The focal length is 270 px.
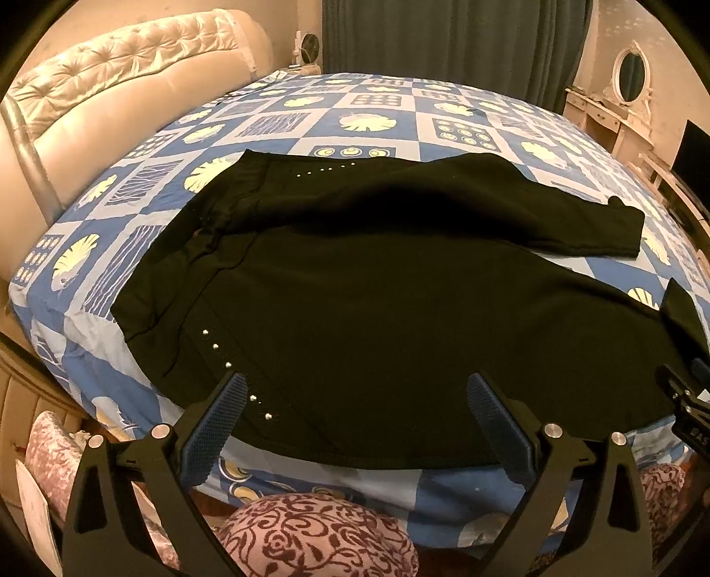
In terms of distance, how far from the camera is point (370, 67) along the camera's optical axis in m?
2.081

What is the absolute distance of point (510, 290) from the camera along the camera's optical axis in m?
0.229

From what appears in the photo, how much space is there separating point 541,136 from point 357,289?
33.85 inches

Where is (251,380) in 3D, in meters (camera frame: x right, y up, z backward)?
(-0.072, -0.058, -0.172)

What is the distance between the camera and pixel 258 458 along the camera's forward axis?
0.171m

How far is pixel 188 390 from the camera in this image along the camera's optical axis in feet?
0.553

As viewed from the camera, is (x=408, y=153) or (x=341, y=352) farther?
(x=408, y=153)

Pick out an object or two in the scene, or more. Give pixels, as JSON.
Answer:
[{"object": "cream tufted headboard", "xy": [116, 89]}]

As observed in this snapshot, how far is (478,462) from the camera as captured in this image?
14.3 centimetres

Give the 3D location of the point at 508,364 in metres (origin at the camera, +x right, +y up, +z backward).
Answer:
(0.120, -0.053, -0.185)

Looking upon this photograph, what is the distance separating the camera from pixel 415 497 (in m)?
0.153

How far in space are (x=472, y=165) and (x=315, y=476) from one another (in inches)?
15.29

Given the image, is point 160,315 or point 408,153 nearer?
point 160,315

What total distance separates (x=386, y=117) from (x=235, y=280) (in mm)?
563

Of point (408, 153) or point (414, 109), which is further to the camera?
point (414, 109)

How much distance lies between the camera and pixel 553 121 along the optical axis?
2.816 feet

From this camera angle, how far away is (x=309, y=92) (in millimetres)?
810

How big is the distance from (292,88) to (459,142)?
35.76 inches
